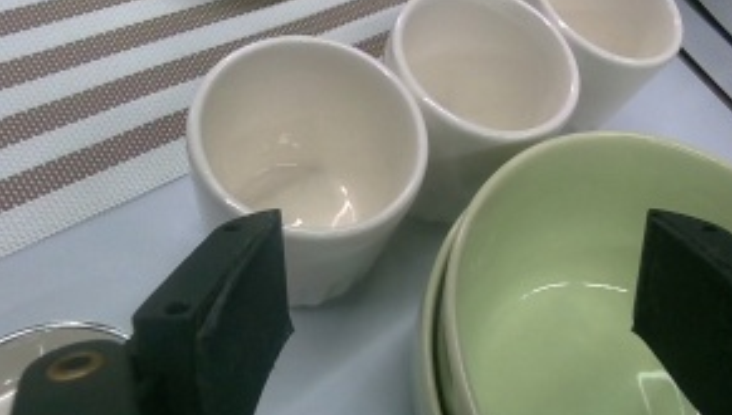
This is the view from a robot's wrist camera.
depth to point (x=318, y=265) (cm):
15.0
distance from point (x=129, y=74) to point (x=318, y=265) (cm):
12.3
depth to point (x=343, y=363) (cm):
18.6
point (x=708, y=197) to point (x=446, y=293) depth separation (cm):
4.1
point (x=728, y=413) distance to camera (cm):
7.4
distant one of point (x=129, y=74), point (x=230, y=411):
point (x=129, y=74)
